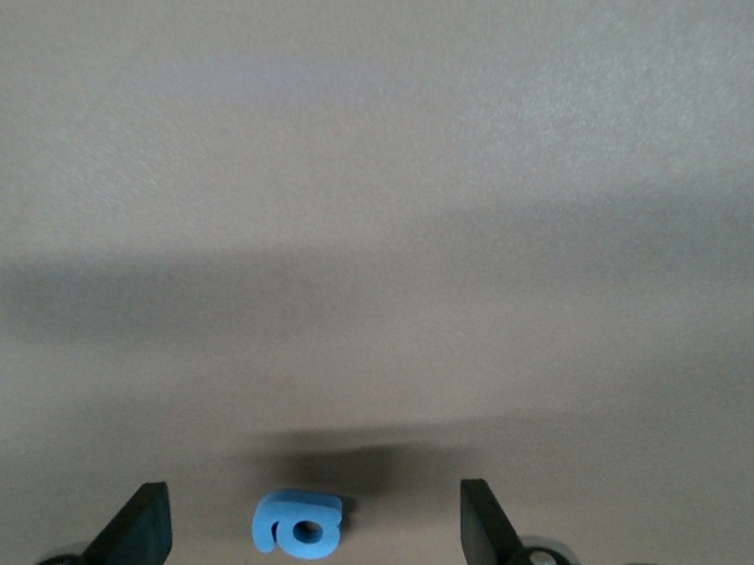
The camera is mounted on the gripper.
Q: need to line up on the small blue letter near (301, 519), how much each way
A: Left: 0.6 cm / down: 2.0 cm
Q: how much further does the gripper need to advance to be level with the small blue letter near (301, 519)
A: 1.5 cm
